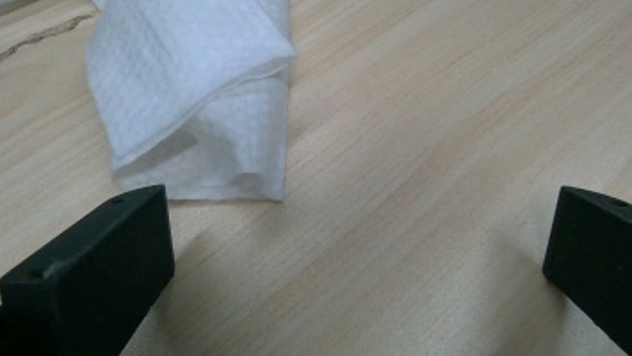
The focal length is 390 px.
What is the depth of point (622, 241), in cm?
6.7
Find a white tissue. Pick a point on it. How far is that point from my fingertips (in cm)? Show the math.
Where the fingertips would meet: pixel (359, 194), depth ≈ 11.2 cm
White tissue: pixel (189, 52), depth ≈ 9.5 cm
Forward = object depth - fingertip depth = 9.5 - 11.2 = -1.7 cm
Right of the fingertips ≈ -4.4 cm
Down from the fingertips ≈ -3.6 cm
Distance = √(forward² + right² + down²) = √((-1.7)² + (-4.4)² + (-3.6)²) = 5.9 cm
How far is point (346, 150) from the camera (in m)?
0.110
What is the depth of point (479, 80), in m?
0.123
